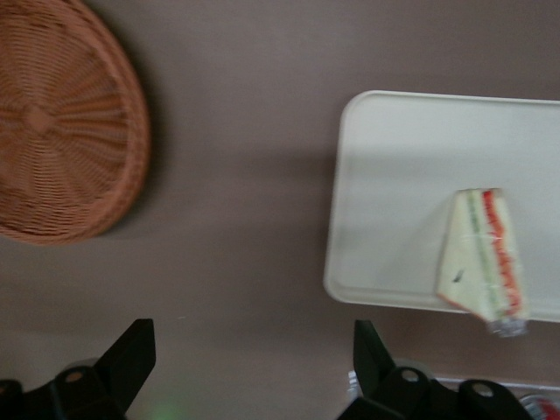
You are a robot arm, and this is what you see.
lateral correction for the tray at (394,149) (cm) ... right 14.1
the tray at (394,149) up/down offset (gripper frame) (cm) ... up 8.8
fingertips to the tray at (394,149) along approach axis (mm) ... 239
